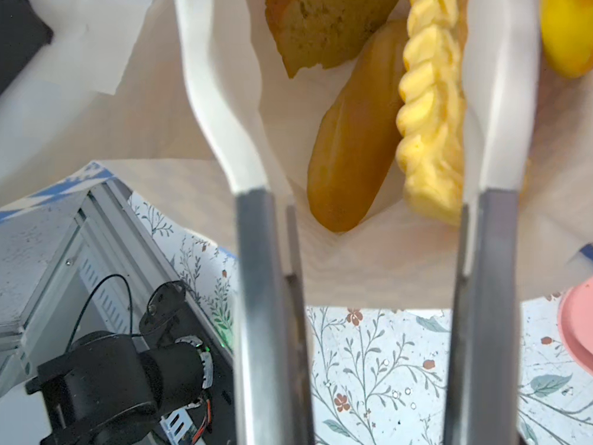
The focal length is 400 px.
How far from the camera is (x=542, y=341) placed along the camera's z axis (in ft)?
0.95

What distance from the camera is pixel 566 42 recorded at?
159mm

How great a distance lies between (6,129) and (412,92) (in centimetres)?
14.9

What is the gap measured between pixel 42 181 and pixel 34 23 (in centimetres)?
5.5

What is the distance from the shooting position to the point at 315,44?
20.0 cm

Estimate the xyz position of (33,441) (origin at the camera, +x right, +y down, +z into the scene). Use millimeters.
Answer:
(-186, 148, 359)

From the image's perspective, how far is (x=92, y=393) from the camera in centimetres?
38.9

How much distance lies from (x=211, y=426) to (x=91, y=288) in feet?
0.91

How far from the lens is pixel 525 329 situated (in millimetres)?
298

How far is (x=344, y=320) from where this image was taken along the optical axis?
1.307ft

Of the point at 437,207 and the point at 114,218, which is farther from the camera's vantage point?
the point at 114,218

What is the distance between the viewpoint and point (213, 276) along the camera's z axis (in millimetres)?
503

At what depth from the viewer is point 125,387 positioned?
39.9 cm

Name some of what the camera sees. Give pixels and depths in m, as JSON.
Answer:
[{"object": "smooth long loaf", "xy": [356, 128], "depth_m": 0.195}, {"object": "brownish wedge", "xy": [324, 13], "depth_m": 0.190}, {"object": "ridged loaf", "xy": [432, 93], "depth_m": 0.151}]

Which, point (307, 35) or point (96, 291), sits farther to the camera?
point (96, 291)

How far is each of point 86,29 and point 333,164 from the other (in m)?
0.11

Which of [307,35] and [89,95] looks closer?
[89,95]

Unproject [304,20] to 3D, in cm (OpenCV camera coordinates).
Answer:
(0.5, -9.3, 19.0)
